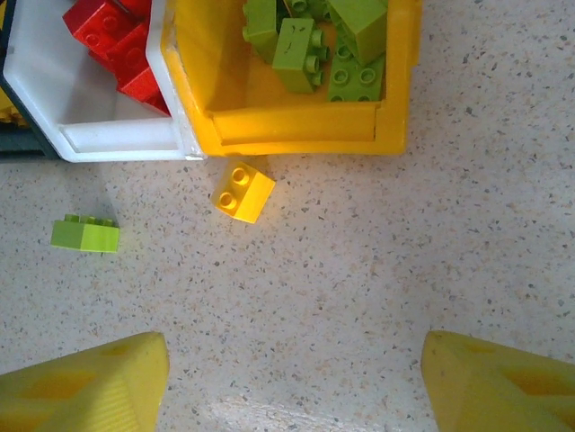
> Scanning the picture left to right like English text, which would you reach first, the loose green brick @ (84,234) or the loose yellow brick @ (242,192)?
The loose green brick
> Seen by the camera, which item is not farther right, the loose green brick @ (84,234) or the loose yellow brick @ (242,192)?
The loose green brick
